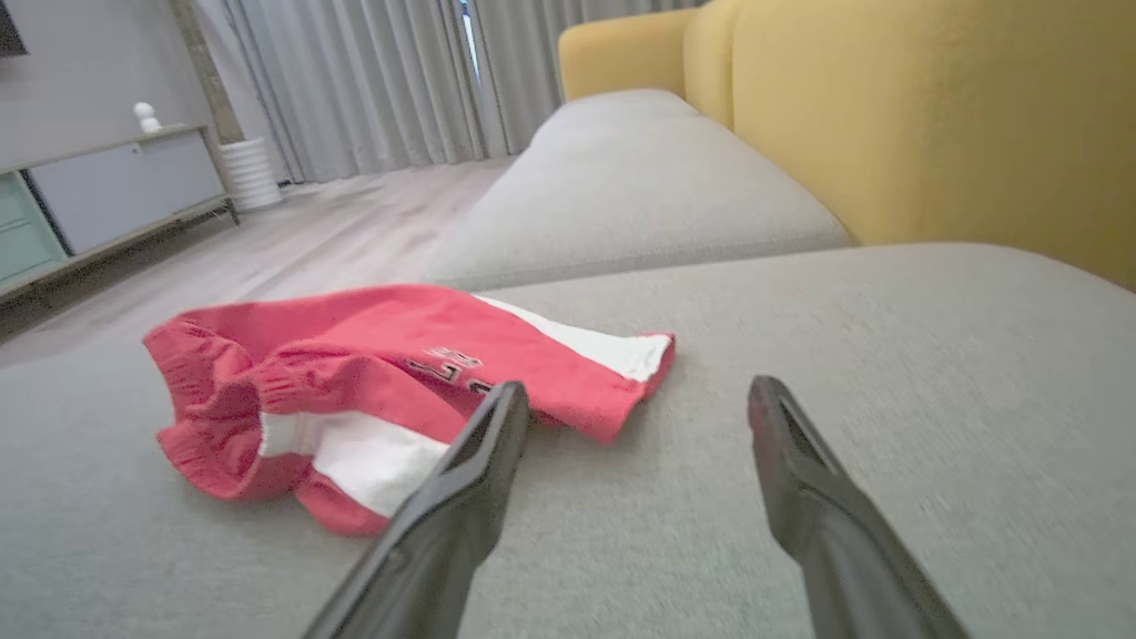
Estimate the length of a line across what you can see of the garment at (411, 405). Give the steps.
Real span ≈ 25.6 cm
Opposite edges: (157, 437), (666, 373)
Span in the image = √((666 − 157)² + (437 − 373)²) = 513 px
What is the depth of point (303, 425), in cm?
23.4
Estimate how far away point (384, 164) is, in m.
3.638
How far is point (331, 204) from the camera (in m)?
2.896
